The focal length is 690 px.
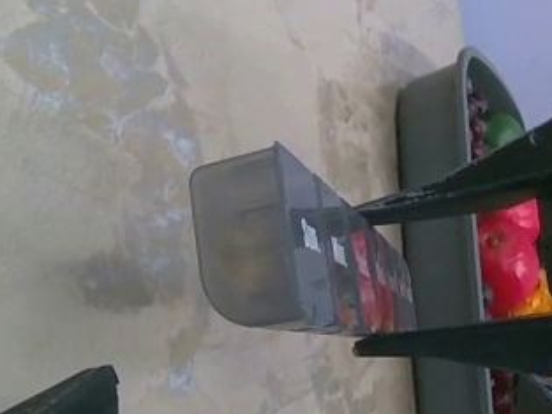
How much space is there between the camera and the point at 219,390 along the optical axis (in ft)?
1.016

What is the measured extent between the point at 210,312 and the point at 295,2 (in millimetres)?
214

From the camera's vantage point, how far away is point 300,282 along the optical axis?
148mm

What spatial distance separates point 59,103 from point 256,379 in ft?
0.521

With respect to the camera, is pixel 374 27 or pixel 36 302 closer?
pixel 36 302

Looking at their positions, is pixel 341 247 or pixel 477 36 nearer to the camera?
pixel 341 247

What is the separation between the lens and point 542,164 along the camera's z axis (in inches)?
7.79

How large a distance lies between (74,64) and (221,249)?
0.148 metres

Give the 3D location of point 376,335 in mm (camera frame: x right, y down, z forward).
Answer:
(34, 43, 227)

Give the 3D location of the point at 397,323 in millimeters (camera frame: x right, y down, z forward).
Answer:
(47, 45, 262)

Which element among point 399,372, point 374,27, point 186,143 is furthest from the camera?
point 374,27

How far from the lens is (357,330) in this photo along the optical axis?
19.2 cm

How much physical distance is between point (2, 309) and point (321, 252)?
0.114 metres

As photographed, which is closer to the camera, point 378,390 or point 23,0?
point 23,0

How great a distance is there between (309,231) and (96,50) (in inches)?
6.17

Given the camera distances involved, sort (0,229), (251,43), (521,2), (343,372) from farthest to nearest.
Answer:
(521,2) → (343,372) → (251,43) → (0,229)

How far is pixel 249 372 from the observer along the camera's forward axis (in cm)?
33.1

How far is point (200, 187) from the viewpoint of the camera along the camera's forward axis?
15.4cm

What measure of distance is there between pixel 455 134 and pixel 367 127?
6.6 centimetres

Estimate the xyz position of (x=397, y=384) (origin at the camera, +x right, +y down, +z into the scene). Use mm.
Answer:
(88, 129, 482)

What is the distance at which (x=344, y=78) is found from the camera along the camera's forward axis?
1.578 feet

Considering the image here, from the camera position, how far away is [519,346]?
0.201 metres

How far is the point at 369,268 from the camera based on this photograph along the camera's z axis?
22.4 centimetres
